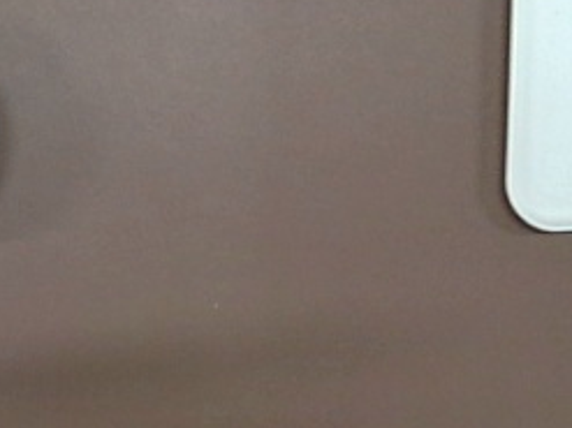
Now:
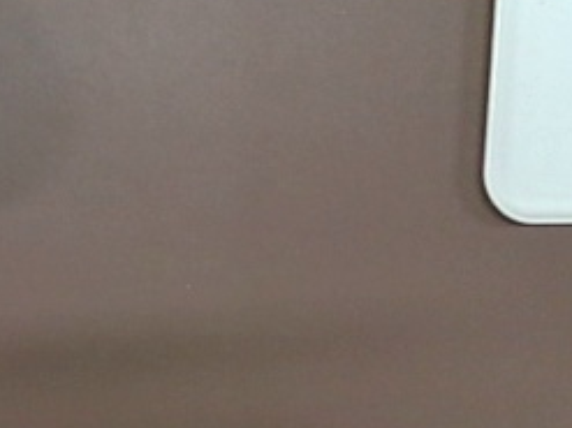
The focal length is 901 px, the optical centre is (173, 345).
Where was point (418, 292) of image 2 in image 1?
[444, 303]
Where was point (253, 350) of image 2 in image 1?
[282, 367]
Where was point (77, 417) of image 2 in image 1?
out of view
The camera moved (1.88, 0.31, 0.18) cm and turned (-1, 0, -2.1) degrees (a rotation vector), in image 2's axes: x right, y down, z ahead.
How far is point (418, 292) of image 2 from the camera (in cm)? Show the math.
In image 1: (444, 303)
Lens distortion: small
Without the rotation = (444, 303) rotated by (1, 0, 2.1) degrees = (446, 297)
Parallax in x = 446 - 418 = 28 px
Pixels from centre = 446 - 173 = 273 px
Depth = (focal length × move right - pixels from centre × move ahead) / parallax = (901 × 1.88 - 273 × 0.18) / 28 = (1693.88 - 49.14) / 28 = 1644.74 / 28 = 58.7 cm
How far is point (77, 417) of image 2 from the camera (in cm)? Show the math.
In image 1: out of view, so can't triangulate
Estimated depth ≈ 59.0 cm
